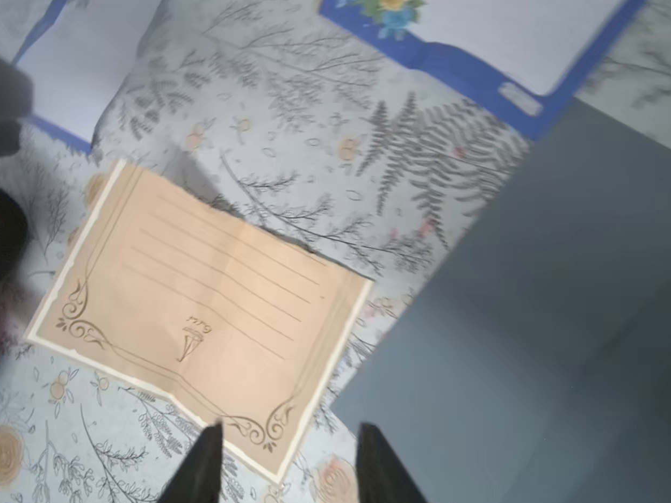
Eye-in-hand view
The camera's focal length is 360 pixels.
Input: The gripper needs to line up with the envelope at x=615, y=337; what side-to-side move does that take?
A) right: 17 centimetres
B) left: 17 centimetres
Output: A
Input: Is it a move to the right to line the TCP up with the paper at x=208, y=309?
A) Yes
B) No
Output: B
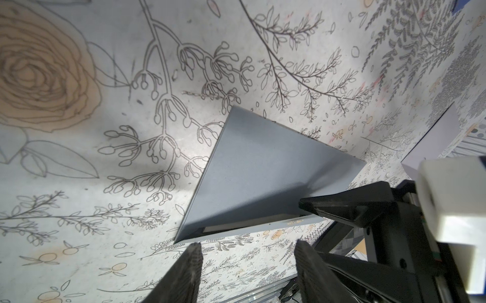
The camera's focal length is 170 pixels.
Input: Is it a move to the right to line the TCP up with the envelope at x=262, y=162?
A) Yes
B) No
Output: A
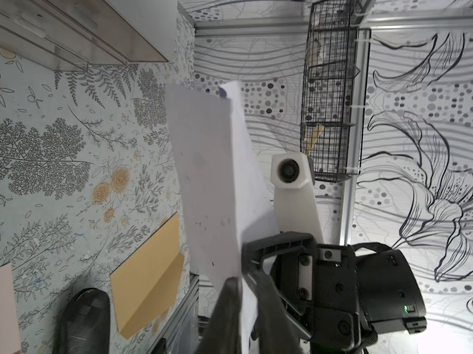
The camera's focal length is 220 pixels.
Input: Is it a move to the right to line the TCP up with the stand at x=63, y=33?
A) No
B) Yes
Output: A
